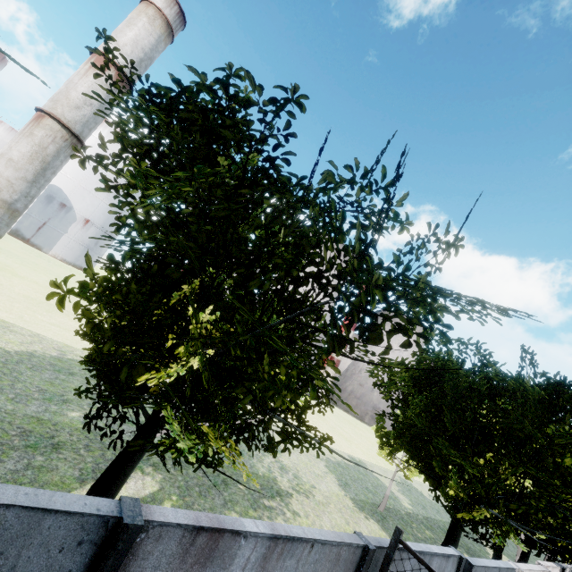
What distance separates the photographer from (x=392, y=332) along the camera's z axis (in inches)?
133

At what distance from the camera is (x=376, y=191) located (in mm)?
5406

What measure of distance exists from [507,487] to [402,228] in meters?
11.7

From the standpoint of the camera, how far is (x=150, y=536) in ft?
6.41

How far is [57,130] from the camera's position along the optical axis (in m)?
35.4

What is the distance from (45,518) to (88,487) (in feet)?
25.4

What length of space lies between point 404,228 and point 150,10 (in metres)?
54.8

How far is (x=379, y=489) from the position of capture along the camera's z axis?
75.8 feet

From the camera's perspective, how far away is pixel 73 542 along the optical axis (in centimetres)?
171

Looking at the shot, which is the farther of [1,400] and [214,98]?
[1,400]

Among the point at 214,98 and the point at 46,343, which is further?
the point at 46,343

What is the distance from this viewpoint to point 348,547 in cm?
314

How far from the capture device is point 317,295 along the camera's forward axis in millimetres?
3670

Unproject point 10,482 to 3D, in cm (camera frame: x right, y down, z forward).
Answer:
(-603, 429, 626)

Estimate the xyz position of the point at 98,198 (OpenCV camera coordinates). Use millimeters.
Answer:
(-45705, -21271, 69812)

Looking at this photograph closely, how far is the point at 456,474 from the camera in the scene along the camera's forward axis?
1073 cm

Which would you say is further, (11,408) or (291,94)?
(11,408)

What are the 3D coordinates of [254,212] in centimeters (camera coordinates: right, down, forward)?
(-67, -155, 602)

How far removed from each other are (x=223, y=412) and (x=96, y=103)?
48.2 meters

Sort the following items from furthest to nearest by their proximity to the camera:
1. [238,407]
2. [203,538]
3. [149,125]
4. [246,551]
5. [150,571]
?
[238,407], [149,125], [246,551], [203,538], [150,571]

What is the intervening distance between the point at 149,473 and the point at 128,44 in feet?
169

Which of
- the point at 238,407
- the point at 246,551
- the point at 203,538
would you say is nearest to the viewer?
the point at 203,538

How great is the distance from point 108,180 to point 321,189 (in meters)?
3.05
